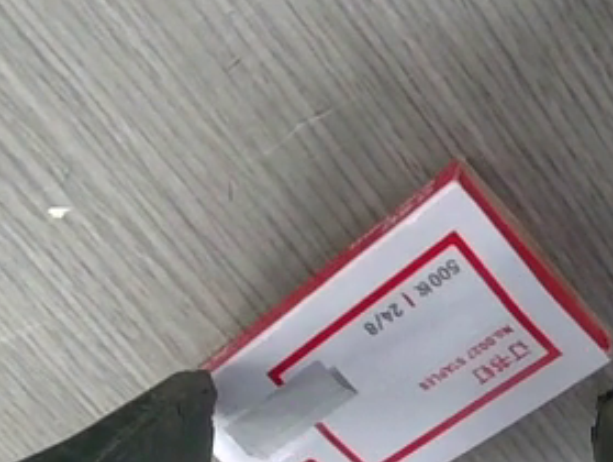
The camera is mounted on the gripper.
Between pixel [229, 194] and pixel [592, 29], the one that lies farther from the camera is pixel [229, 194].
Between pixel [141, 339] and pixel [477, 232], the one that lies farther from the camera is pixel [141, 339].
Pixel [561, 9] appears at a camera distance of 12.5 cm.
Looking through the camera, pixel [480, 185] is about 13.2 cm away.
